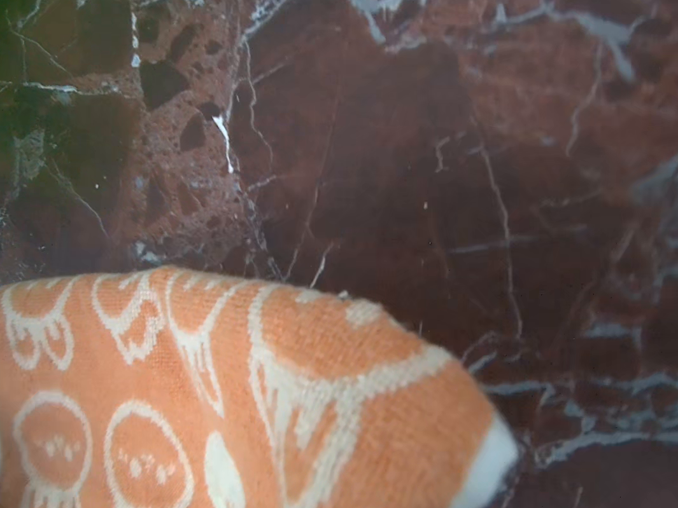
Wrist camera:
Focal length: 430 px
| distance from camera to the spot at pixel (637, 369) (cm) | 13.9 |
| the spot at pixel (637, 369) / the spot at pixel (426, 35) distance (cm) | 13.3 |
| camera-nearest of the spot at pixel (551, 236) and the spot at pixel (142, 54) | spot at pixel (551, 236) |
